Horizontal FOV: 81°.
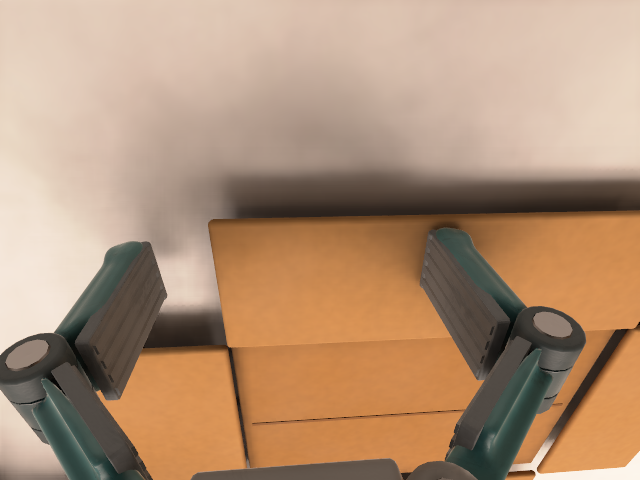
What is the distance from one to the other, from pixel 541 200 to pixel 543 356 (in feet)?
0.269

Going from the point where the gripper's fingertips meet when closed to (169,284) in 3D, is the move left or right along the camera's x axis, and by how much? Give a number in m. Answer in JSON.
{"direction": "left", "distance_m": 0.054}

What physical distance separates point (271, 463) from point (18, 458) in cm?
14.3

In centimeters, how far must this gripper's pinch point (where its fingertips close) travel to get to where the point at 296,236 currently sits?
1.3

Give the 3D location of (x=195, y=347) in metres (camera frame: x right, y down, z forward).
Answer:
(-0.051, 0.044, 0.154)

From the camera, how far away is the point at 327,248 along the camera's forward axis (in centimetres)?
13.0

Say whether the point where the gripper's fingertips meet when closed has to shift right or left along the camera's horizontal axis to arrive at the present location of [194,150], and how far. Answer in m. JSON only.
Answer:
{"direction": "left", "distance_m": 0.034}

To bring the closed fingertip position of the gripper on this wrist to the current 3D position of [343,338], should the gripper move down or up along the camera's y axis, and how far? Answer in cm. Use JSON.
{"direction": "down", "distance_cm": 3.3}

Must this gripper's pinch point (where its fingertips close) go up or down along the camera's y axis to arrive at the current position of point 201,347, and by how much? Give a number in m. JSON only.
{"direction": "down", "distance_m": 0.037}

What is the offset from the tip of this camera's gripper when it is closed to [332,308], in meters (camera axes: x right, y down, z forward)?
(0.013, 0.019, 0.010)

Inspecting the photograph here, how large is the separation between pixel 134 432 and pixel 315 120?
167mm

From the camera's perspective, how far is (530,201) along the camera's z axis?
5.83 inches

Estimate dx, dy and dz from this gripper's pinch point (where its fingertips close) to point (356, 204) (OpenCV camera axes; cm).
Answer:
(2.2, -2.1, 0.6)

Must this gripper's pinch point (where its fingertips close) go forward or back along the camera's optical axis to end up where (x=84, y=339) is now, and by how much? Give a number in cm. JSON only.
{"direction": "back", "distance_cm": 4.5}

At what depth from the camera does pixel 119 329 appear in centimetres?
10.4

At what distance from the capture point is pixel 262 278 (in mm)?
135

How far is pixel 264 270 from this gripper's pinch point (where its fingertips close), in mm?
12

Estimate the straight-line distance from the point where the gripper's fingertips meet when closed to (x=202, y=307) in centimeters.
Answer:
5.6

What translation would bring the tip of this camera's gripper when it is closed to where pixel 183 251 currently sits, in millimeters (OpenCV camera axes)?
(-45, -3, 12)

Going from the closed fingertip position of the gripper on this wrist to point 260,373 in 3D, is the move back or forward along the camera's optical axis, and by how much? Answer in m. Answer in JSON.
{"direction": "forward", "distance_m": 0.038}
